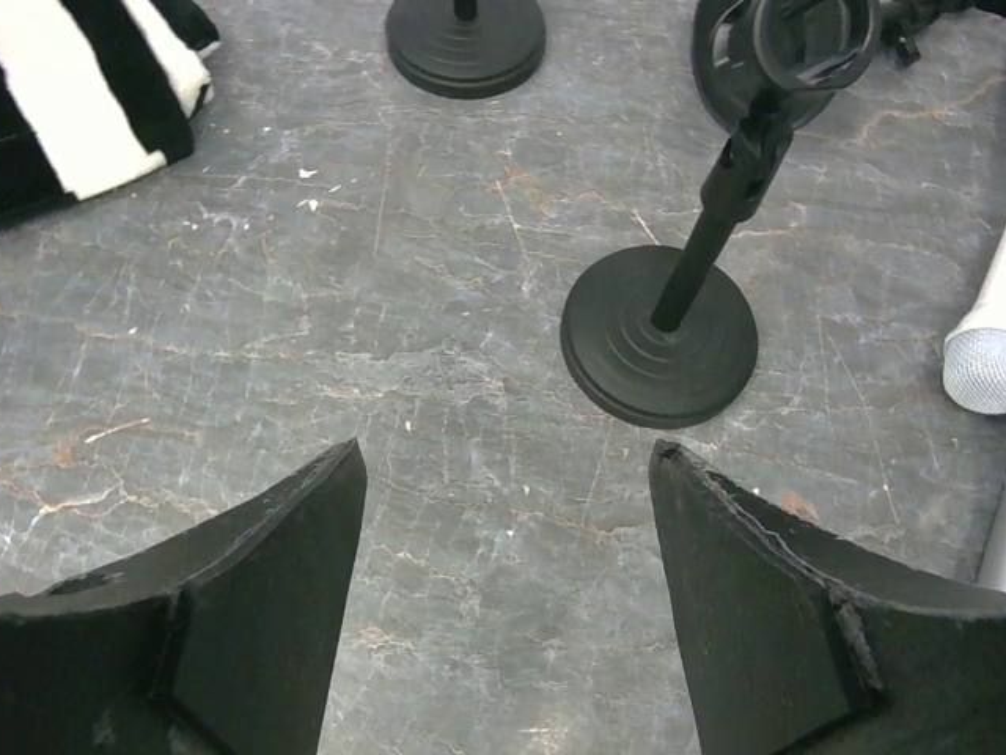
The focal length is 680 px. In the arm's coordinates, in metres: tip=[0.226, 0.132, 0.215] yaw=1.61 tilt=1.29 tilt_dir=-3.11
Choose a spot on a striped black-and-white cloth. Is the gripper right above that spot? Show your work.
Striped black-and-white cloth: pixel (29, 98)
Spot straight below the gripper: (496, 577)
Error right in the picture ≈ -0.285 m
Error up in the picture ≈ 0.268 m
Picture right, in the arm's axes = (cos(yaw), sin(yaw)) = (cos(1.61), sin(1.61)) = (-0.039, 0.999)
Picture up, in the arm's axes = (-sin(yaw), cos(yaw)) = (-0.999, -0.039)
Move = error right × picture right + error up × picture up = -0.285 × (-0.039, 0.999) + 0.268 × (-0.999, -0.039) = (-0.257, -0.295) m
Target = tip + move = (0.226, 0.132) + (-0.257, -0.295) = (-0.031, -0.163) m
Length of the move = √((-0.257)² + (-0.295)²) = 0.391 m
Lined up (within 0.02 m)? 0.391 ≥ 0.02, so no
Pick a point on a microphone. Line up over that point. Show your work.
Microphone: pixel (995, 346)
Spot straight below the gripper: (496, 577)
Error right in the picture ≈ 0.264 m
Error up in the picture ≈ 0.115 m
Picture right, in the arm's axes = (cos(yaw), sin(yaw)) = (cos(1.61), sin(1.61)) = (-0.039, 0.999)
Picture up, in the arm's axes = (-sin(yaw), cos(yaw)) = (-0.999, -0.039)
Move = error right × picture right + error up × picture up = 0.264 × (-0.039, 0.999) + 0.115 × (-0.999, -0.039) = (-0.125, 0.259) m
Target = tip + move = (0.226, 0.132) + (-0.125, 0.259) = (0.101, 0.391) m
Length of the move = √((-0.125)² + 0.259²) = 0.288 m
Lined up already (within 0.02 m)? 0.288 ≥ 0.02, so no
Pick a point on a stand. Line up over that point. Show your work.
Stand: pixel (464, 43)
Spot straight below the gripper: (496, 577)
Error right in the picture ≈ -0.026 m
Error up in the picture ≈ 0.345 m
Picture right, in the arm's axes = (cos(yaw), sin(yaw)) = (cos(1.61), sin(1.61)) = (-0.039, 0.999)
Picture up, in the arm's axes = (-sin(yaw), cos(yaw)) = (-0.999, -0.039)
Move = error right × picture right + error up × picture up = -0.026 × (-0.039, 0.999) + 0.345 × (-0.999, -0.039) = (-0.344, -0.039) m
Target = tip + move = (0.226, 0.132) + (-0.344, -0.039) = (-0.118, 0.093) m
Length of the move = √((-0.344)² + (-0.039)²) = 0.346 m
Lined up already (within 0.02 m)? 0.346 ≥ 0.02, so no
